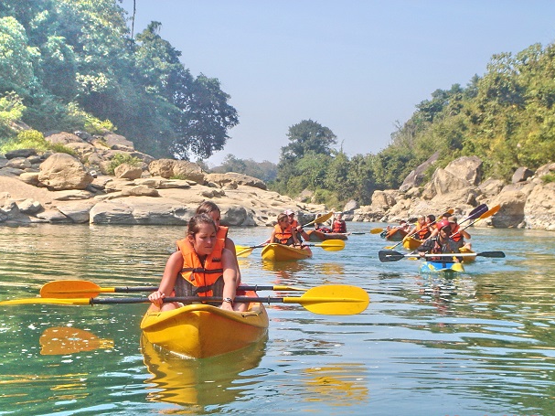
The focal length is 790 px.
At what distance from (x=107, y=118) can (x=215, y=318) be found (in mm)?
47557

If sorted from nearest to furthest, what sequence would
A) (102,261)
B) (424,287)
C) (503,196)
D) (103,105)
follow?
(424,287)
(102,261)
(503,196)
(103,105)

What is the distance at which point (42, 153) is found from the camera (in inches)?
1202

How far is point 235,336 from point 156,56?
205 ft

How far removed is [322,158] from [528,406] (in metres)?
65.0

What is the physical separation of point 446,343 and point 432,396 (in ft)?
5.64

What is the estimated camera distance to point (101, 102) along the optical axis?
165 ft

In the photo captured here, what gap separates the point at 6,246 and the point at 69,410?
1180 cm

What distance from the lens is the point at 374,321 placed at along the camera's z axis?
7.33 metres

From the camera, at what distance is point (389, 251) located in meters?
13.3

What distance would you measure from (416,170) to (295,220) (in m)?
37.4

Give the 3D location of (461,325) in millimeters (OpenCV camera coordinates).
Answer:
(1658, 1064, 7094)

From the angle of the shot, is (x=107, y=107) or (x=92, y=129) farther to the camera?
(x=107, y=107)

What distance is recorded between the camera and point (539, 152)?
3751 cm

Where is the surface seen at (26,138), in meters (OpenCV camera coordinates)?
(-10.39, -2.88, 32.87)

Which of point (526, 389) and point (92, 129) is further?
point (92, 129)

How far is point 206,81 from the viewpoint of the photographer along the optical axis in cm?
7160

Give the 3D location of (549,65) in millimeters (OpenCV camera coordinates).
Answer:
(15906, -8327, 45837)

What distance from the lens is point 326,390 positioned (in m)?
4.68

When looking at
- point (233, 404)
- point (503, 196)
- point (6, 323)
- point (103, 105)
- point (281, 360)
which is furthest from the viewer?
point (103, 105)

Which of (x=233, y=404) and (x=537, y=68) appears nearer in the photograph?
(x=233, y=404)

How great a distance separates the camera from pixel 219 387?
479 cm

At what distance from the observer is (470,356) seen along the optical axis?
5.68 meters
